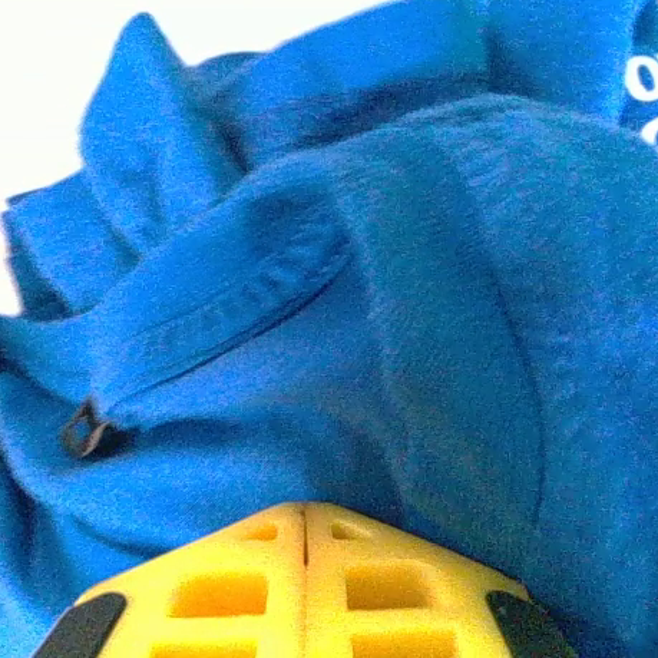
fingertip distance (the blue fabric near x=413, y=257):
4.9 centimeters.
